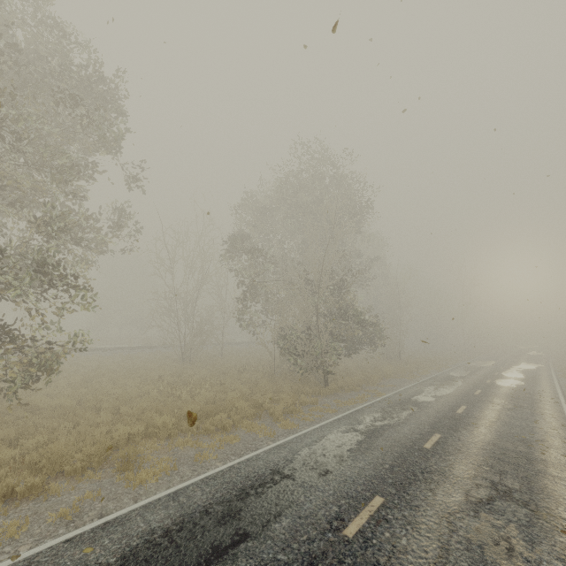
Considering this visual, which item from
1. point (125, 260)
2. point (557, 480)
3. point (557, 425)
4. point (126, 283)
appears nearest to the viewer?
point (557, 480)

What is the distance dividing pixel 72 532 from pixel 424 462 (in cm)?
800

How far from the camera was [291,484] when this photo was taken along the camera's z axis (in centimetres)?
649

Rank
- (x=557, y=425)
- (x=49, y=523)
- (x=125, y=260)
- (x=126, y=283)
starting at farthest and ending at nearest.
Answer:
(x=126, y=283) > (x=125, y=260) > (x=557, y=425) > (x=49, y=523)

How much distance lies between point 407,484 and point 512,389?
15990 mm

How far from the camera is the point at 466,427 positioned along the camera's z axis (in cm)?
1053

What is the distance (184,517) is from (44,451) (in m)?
4.28

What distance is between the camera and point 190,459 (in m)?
8.05

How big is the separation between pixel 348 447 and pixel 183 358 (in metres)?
19.9

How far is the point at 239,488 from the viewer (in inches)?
249

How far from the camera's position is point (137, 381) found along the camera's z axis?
16.2 metres

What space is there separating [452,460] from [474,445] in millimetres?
1735

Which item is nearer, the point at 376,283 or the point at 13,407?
the point at 13,407

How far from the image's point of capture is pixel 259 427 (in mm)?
10406

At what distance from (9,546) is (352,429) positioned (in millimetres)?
8942

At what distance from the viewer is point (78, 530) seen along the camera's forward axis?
502cm

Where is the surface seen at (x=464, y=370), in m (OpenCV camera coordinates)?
(16.57, 7.94, 25.80)

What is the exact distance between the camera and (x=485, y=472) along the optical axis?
728cm

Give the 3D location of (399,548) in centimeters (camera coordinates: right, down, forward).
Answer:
(192, 438, 467)

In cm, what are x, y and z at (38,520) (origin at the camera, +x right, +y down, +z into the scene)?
(-471, 458, 545)

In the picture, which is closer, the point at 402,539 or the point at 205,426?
the point at 402,539

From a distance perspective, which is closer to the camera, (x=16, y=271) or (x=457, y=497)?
(x=457, y=497)

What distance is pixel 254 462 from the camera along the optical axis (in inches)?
298
